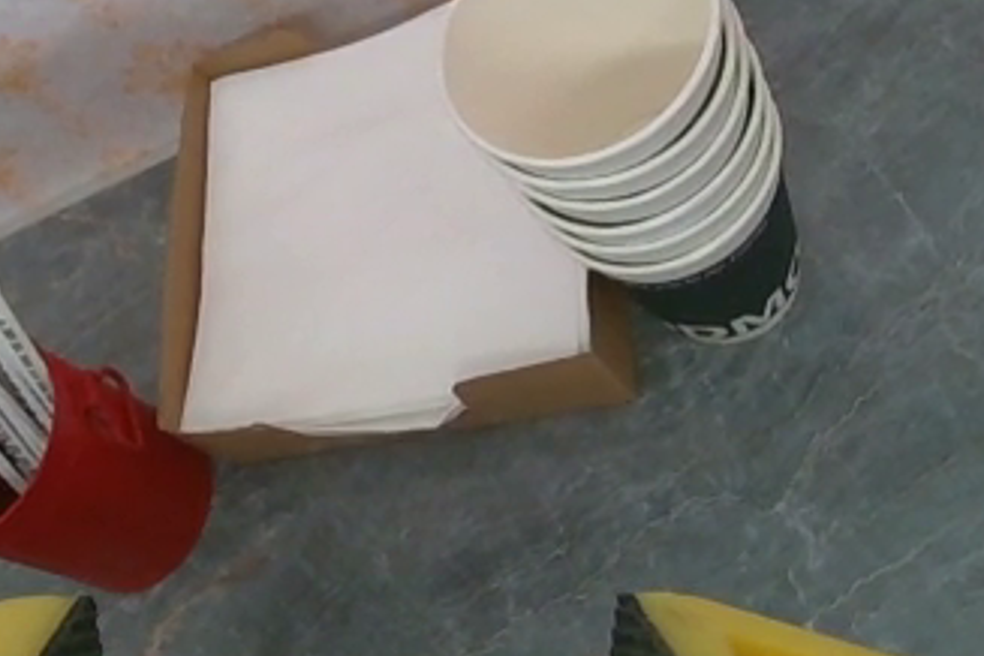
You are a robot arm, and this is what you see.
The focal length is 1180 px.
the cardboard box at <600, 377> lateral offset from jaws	Right: 9.9 cm
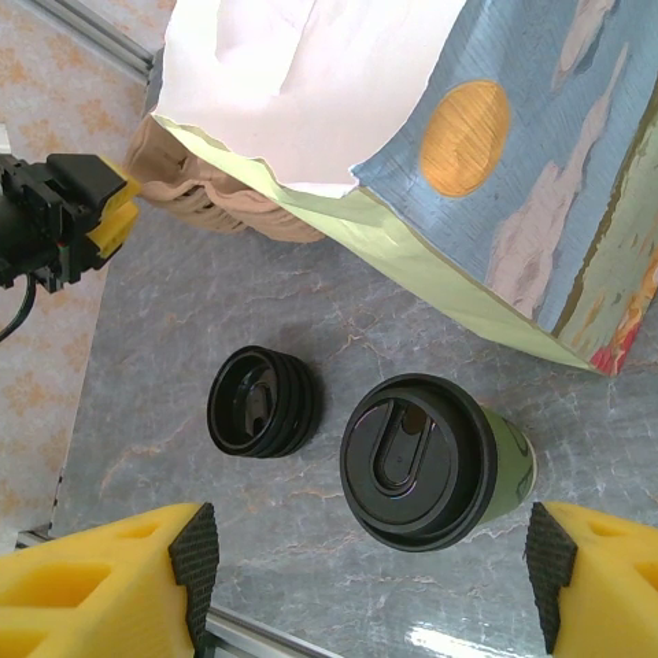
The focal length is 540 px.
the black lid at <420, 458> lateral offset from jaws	Right: 2.4 cm
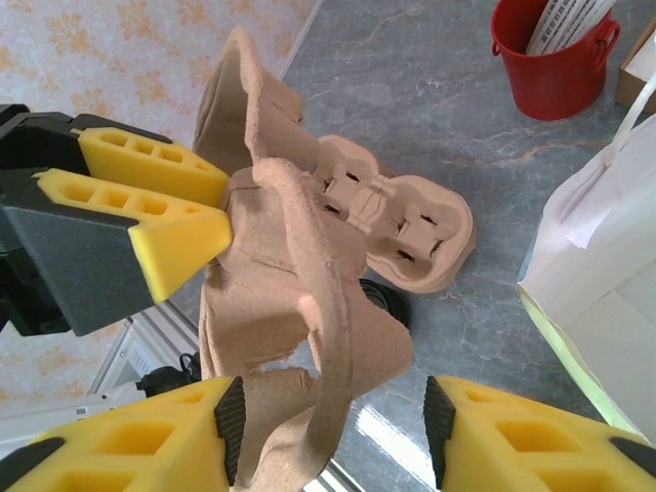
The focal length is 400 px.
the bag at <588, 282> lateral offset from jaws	Right: 10.9 cm
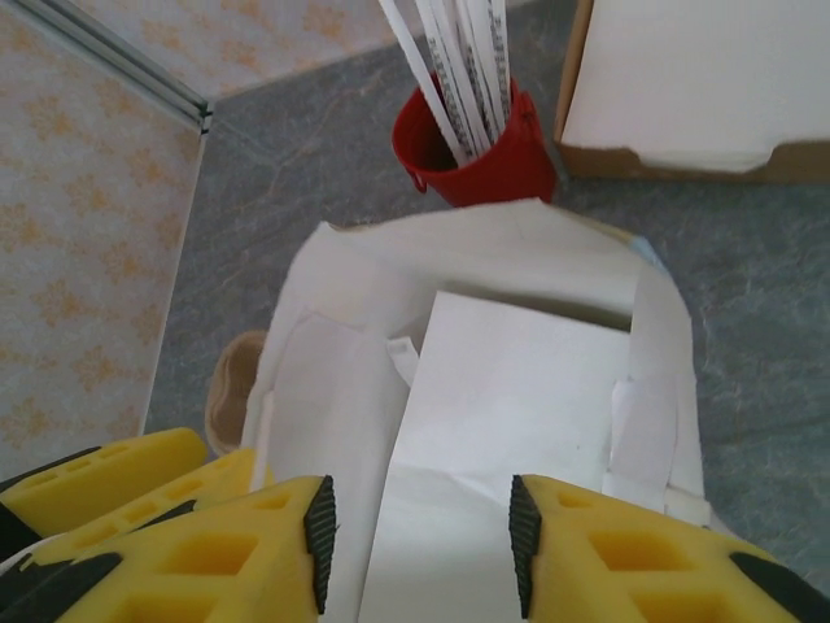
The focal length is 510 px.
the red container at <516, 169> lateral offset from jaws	Right: 7.2 cm
